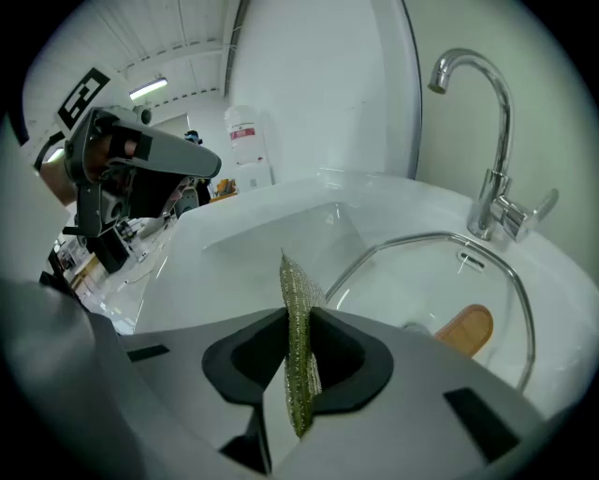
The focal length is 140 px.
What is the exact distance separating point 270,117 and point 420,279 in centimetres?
121.4

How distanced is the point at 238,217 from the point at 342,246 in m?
0.26

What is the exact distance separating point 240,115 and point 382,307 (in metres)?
1.42

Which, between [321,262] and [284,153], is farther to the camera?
[284,153]

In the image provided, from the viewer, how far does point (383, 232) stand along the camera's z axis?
0.26 metres

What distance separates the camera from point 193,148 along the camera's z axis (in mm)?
92

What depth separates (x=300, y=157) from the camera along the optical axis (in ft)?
2.21

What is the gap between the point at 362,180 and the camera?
374mm

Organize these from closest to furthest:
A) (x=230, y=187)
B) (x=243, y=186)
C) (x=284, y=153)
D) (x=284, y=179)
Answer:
(x=284, y=153) → (x=284, y=179) → (x=243, y=186) → (x=230, y=187)

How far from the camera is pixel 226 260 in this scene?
235 millimetres

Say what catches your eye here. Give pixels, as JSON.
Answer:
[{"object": "brown knob", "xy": [466, 328]}]

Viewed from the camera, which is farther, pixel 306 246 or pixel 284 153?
pixel 284 153

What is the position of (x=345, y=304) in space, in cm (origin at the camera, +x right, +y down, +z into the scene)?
(8.5, 12.2, 24.5)

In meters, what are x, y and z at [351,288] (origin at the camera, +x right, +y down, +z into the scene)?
(0.103, 0.099, 0.267)

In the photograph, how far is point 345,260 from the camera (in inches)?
12.67

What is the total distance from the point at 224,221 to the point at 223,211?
5.8 centimetres

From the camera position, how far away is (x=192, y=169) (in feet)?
0.33

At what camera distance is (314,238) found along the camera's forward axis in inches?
12.73
